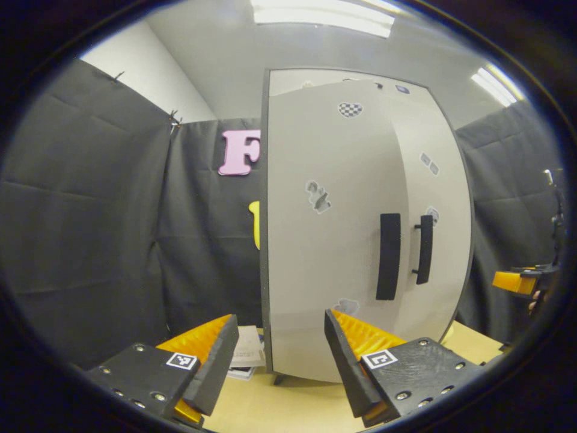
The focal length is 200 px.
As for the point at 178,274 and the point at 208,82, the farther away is the point at 208,82.
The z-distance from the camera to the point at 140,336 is 56.0cm.
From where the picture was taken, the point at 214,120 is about 113.8cm away.
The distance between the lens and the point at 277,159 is 39.3cm.
